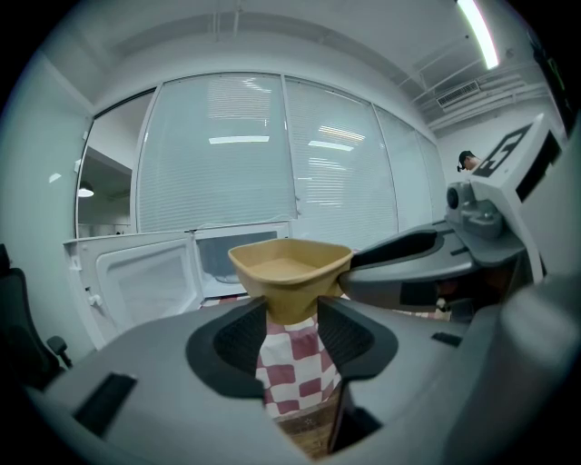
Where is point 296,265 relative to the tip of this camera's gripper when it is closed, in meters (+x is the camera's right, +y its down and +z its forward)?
(0.001, 0.001, 0.115)

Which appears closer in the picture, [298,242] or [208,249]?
[298,242]

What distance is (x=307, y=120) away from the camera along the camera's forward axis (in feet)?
2.860

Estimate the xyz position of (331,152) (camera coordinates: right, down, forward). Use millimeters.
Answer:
(309, -613, 929)

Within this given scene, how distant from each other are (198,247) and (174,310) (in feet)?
0.741

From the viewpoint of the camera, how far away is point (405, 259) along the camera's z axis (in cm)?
7.8

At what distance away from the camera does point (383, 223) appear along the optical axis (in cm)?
108.9

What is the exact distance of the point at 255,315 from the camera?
0.092 m

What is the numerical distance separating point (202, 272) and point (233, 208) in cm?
41.5

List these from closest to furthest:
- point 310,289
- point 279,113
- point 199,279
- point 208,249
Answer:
point 310,289 < point 199,279 < point 208,249 < point 279,113

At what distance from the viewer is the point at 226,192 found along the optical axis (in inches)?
28.88

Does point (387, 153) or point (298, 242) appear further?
point (387, 153)

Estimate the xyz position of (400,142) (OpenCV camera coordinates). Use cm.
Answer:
(133.6, -110.8, 122.1)

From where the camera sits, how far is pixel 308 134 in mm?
874

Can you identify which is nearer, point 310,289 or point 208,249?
point 310,289

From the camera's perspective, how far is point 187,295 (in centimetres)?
30.9

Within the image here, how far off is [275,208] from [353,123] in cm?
110.2

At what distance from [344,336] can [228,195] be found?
2.702ft

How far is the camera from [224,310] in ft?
0.248

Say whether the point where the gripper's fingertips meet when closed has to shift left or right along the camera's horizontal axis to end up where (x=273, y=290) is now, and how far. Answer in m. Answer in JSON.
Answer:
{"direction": "left", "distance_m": 0.022}

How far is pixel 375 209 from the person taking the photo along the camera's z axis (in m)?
1.055

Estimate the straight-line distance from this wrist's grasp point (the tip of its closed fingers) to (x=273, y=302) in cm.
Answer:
2.4

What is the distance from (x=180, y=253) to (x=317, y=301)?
0.377 metres

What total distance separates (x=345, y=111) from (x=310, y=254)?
147.6 cm

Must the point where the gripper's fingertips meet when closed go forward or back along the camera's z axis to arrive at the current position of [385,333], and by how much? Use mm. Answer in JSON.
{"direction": "back", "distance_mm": 61}

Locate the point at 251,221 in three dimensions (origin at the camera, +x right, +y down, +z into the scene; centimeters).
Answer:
(-22.8, -6.9, 77.9)

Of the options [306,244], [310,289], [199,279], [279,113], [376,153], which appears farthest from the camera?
[376,153]
